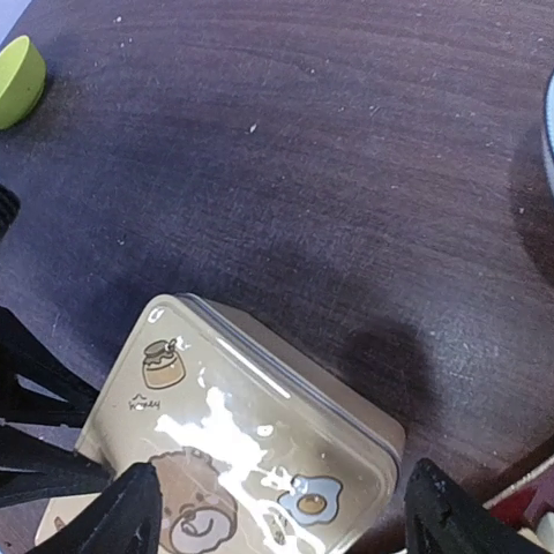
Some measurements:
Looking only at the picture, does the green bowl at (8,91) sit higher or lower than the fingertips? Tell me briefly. The green bowl at (8,91) is higher in the picture.
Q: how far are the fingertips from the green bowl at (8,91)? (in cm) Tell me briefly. 40.6 cm.
